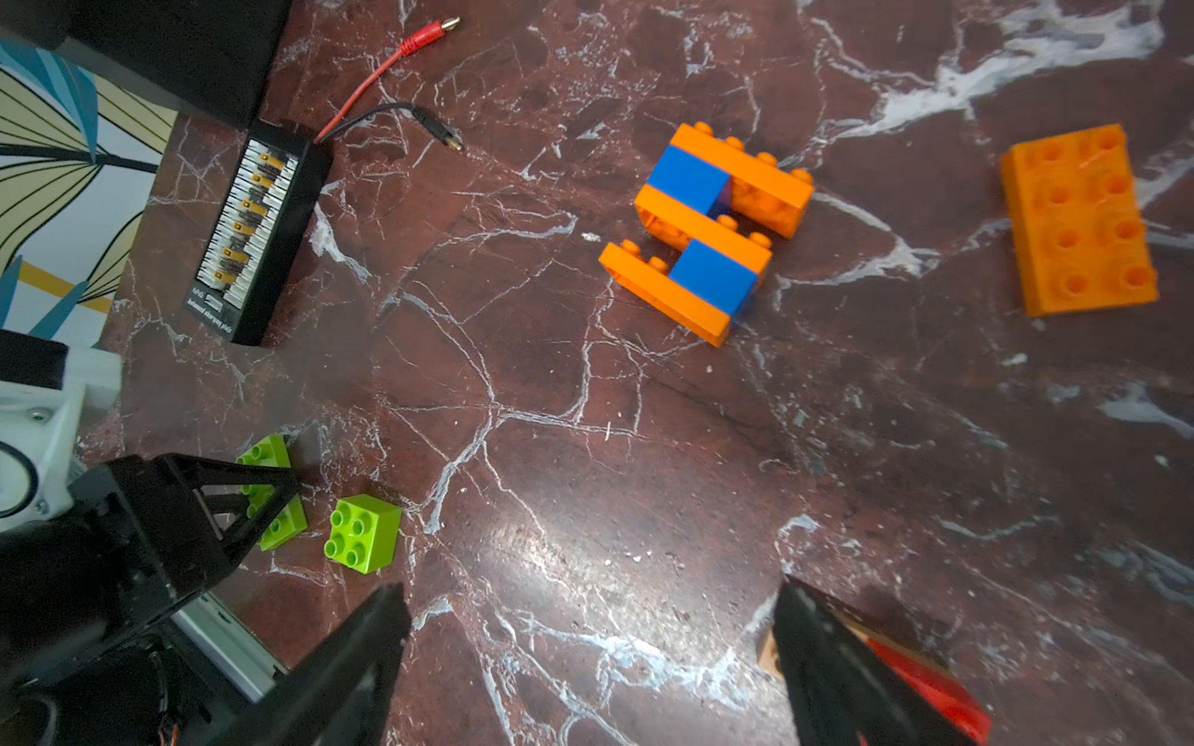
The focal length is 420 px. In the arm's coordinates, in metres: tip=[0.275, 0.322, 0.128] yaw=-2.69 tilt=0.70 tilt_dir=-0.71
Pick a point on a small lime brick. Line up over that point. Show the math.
Small lime brick: at (361, 532)
Spot straight below the gripper: (663, 519)
Error right in the picture ≈ -0.163 m
Error up in the picture ≈ -0.013 m
Picture right, in the arm's axes = (cos(yaw), sin(yaw)) = (cos(-2.69), sin(-2.69)) = (-0.900, -0.436)
Picture up, in the arm's axes = (-sin(yaw), cos(yaw)) = (0.436, -0.900)
Move = error right × picture right + error up × picture up = -0.163 × (-0.900, -0.436) + (-0.013) × (0.436, -0.900) = (0.141, 0.083) m
Goal = tip + move = (0.275, 0.322) + (0.141, 0.083) = (0.416, 0.405) m
Length of the move = √(0.141² + 0.083²) = 0.164 m
Lined up already (within 0.02 m)? 0.164 ≥ 0.02, so no
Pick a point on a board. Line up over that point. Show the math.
Board: at (259, 233)
Spot straight below the gripper: (663, 519)
Error right in the picture ≈ -0.274 m
Error up in the picture ≈ 0.166 m
Picture right, in the arm's axes = (cos(yaw), sin(yaw)) = (cos(-2.69), sin(-2.69)) = (-0.900, -0.436)
Picture up, in the arm's axes = (-sin(yaw), cos(yaw)) = (0.436, -0.900)
Move = error right × picture right + error up × picture up = -0.274 × (-0.900, -0.436) + 0.166 × (0.436, -0.900) = (0.319, -0.030) m
Goal = tip + move = (0.275, 0.322) + (0.319, -0.030) = (0.594, 0.292) m
Length of the move = √(0.319² + (-0.030)²) = 0.320 m
Lined up already (within 0.02 m)? 0.320 ≥ 0.02, so no
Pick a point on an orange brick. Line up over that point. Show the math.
Orange brick: at (1078, 219)
Spot straight below the gripper: (663, 519)
Error right in the picture ≈ 0.159 m
Error up in the picture ≈ 0.113 m
Picture right, in the arm's axes = (cos(yaw), sin(yaw)) = (cos(-2.69), sin(-2.69)) = (-0.900, -0.436)
Picture up, in the arm's axes = (-sin(yaw), cos(yaw)) = (0.436, -0.900)
Move = error right × picture right + error up × picture up = 0.159 × (-0.900, -0.436) + 0.113 × (0.436, -0.900) = (-0.094, -0.171) m
Goal = tip + move = (0.275, 0.322) + (-0.094, -0.171) = (0.181, 0.151) m
Length of the move = √((-0.094)² + (-0.171)²) = 0.195 m
Lined up already (within 0.02 m)? 0.195 ≥ 0.02, so no
